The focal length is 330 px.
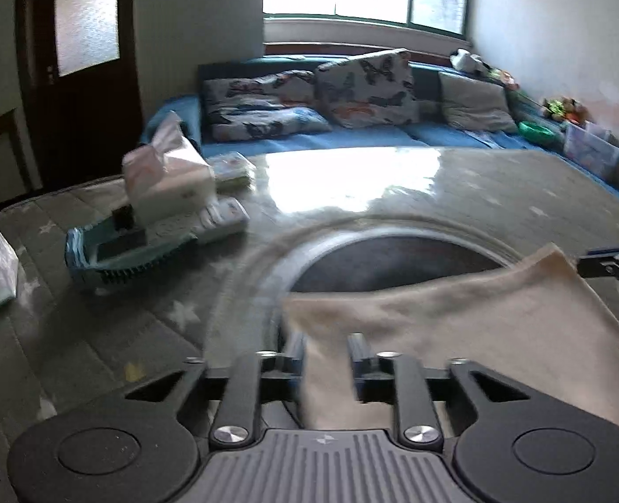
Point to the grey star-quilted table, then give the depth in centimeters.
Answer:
[104,338], 20.4 centimeters

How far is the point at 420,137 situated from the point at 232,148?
1.000 metres

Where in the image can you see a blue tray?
[104, 259]

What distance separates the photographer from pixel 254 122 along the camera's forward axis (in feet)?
4.851

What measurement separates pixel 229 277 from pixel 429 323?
0.524 ft

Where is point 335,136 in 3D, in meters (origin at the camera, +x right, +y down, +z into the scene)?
(0.122, -0.572, 1.563)

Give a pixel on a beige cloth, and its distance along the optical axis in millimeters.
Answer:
(478, 324), 220 millimeters

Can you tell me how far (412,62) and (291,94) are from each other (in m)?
1.042

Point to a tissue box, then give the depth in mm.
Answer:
(166, 175), 293 mm

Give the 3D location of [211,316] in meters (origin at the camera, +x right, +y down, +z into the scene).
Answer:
(-0.071, 0.047, 0.228)

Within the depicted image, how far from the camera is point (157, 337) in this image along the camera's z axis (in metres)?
0.210

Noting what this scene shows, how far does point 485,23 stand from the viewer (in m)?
2.196

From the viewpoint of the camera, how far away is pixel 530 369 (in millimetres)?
182

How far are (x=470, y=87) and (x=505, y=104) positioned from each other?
35.5 cm

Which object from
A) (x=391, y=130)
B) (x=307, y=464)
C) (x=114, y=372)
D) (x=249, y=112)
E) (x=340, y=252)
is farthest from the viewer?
(x=391, y=130)

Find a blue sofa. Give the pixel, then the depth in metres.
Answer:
(368, 136), 1.588 metres

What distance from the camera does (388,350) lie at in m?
0.205

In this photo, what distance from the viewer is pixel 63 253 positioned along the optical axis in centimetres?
28.5

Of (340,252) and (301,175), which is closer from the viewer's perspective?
(340,252)

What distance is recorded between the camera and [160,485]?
0.142 ft

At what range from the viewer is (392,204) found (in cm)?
36.1

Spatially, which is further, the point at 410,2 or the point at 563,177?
the point at 410,2
